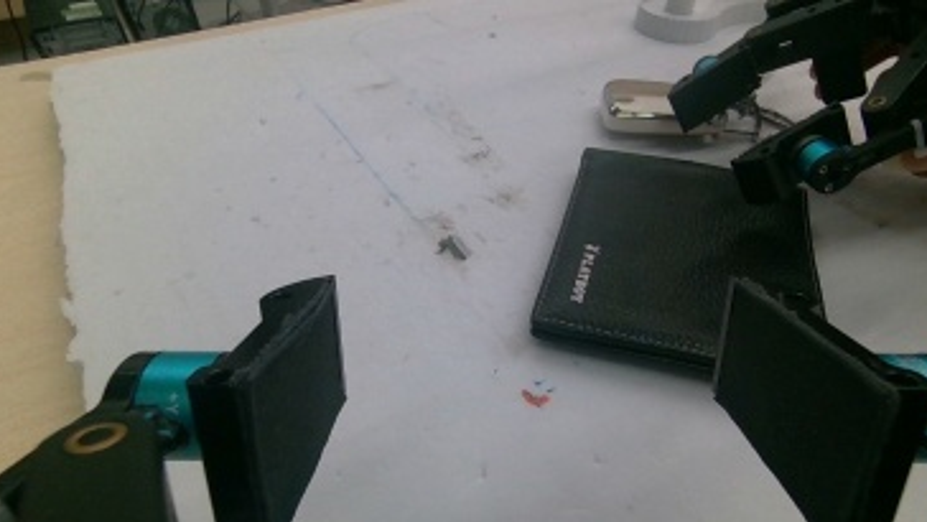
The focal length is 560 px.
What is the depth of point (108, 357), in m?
0.196
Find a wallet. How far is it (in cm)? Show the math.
Location: (663, 232)
Edges: (559, 239), (819, 289)
Size in pixels = sqrt((819 - 559)^2 + (289 - 239)^2) = 265 px
Real size: about 9.8 cm
Depth = focal length * real size / size in pixels = 560 * 9.8 / 265 = 20.7 cm
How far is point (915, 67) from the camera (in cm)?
19.7
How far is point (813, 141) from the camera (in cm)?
20.4
